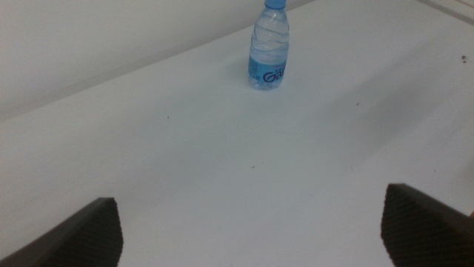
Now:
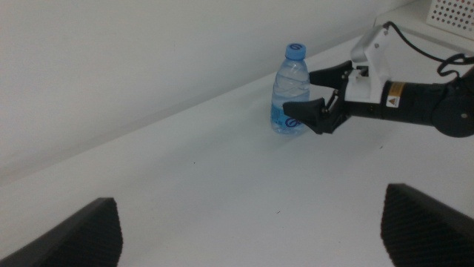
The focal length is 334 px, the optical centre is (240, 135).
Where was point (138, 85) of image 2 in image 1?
[105, 34]
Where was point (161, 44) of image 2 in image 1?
out of view
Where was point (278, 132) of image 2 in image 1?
[255, 87]
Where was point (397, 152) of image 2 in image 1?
[373, 109]
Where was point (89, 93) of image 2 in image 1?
[51, 41]
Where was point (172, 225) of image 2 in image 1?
[145, 180]
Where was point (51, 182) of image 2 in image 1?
[14, 137]
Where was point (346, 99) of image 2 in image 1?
moved
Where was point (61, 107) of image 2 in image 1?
[20, 55]
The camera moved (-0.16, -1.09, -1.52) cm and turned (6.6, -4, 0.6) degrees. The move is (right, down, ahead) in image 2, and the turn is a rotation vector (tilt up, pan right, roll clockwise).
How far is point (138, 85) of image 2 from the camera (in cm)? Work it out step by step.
In image 1: (105, 34)
Lens distortion: small
Without the rotation = (105, 34) rotated by (-6.6, 4, -0.6) degrees = (134, 78)
Disparity in y = 78 - 85 = -7 px, too small to triangulate
Depth ~ 64.8 cm
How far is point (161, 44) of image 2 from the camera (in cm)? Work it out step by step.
In image 1: out of view, so can't triangulate
Depth ~ 62.7 cm
